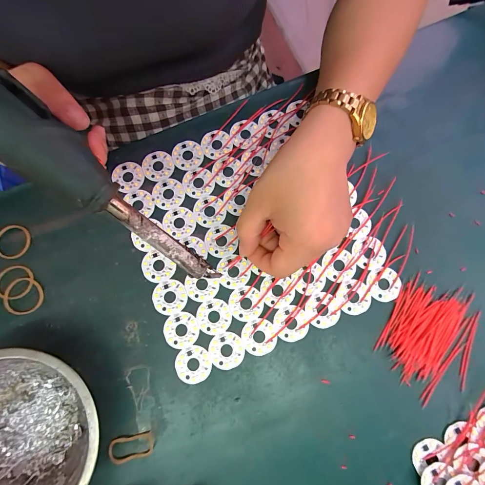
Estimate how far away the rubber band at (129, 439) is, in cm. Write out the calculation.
Edge pixels: (108, 454), (154, 440)
True size ≈ 4.0 cm
Size in pixels = √((154 - 108)² + (454 - 440)²) = 48 px
Focal length ≈ 280 px
Distance from the camera = focal length · true size / size in pixels = 280 · 4.0 / 48 = 23.3 cm
